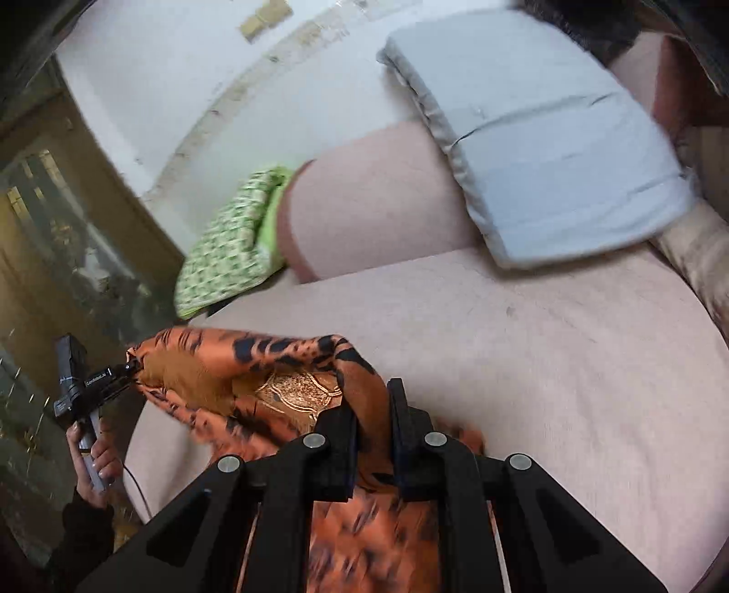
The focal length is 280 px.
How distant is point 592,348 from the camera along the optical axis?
24.2 cm

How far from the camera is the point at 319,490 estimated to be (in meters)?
0.067

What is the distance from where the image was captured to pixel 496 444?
23.7cm

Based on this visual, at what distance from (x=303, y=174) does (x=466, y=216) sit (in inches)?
16.76

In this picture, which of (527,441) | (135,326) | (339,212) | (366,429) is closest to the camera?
(366,429)

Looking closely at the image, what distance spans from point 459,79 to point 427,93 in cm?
5.8

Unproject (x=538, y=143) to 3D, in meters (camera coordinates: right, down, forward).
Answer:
(0.210, -0.204, 0.258)

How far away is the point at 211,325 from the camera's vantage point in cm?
73.3

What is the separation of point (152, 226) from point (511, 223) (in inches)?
56.76

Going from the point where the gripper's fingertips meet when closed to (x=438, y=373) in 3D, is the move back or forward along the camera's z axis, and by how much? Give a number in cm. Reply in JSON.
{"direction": "forward", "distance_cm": 19.9}

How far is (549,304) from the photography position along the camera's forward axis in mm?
308

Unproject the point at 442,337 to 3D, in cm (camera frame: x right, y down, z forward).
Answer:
(9.7, 3.7, 36.3)

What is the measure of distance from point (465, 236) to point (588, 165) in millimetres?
244

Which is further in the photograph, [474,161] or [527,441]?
[474,161]

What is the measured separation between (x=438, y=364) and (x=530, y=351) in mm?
113

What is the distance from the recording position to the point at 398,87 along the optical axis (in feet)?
1.719

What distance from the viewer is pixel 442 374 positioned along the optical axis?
32.5cm

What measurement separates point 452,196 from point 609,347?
323 millimetres

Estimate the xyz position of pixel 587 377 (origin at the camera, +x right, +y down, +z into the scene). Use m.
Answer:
(0.230, 0.073, 0.226)

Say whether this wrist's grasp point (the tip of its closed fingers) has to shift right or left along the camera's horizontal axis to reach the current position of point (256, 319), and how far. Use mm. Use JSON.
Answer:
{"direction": "left", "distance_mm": 266}

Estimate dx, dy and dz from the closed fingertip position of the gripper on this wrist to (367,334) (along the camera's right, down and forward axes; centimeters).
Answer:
(-0.3, 0.3, 30.7)

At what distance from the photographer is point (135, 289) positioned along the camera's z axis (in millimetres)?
974

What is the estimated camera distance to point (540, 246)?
0.907 ft

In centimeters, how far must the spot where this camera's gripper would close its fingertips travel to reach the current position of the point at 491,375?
21.5

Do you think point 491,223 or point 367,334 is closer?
point 491,223

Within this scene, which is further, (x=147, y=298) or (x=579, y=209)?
(x=147, y=298)

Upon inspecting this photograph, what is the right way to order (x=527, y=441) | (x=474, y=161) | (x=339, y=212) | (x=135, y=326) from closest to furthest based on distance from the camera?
1. (x=527, y=441)
2. (x=474, y=161)
3. (x=339, y=212)
4. (x=135, y=326)
